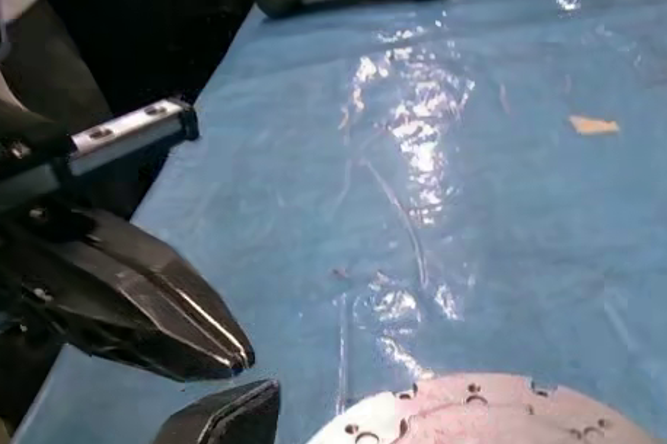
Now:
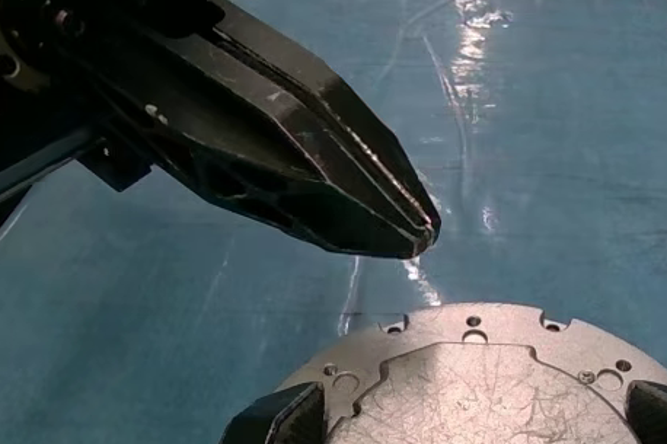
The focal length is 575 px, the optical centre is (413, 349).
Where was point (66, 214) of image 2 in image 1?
[97, 366]
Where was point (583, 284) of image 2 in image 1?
[531, 337]
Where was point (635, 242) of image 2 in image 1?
[568, 294]
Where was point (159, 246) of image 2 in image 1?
hidden
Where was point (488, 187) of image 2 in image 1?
[441, 275]
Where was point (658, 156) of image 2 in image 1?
[576, 221]
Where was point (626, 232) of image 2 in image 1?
[560, 287]
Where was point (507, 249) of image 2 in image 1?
[464, 322]
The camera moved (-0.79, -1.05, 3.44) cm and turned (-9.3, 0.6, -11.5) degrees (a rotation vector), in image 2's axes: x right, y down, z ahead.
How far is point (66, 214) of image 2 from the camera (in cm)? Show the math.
Same point in image 1: (97, 366)
Lens distortion: too large to triangulate
Estimated depth ≈ 20.4 cm
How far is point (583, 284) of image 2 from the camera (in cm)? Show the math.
Same point in image 1: (531, 337)
Lens distortion: small
Corrected for the turn = (531, 337) rotated by (9.3, -0.6, 11.5) degrees = (536, 267)
Parallax in x = 536 - 583 = -47 px
Pixels from centre = 536 - 413 = 123 px
Depth = (focal length * move right - pixels from centre * move ahead) / parallax = (575 * (-0.79) - 123 * 3.44) / (-47) = (-454.25 - 423.12) / (-47) = -877.37 / (-47) = 18.7 cm
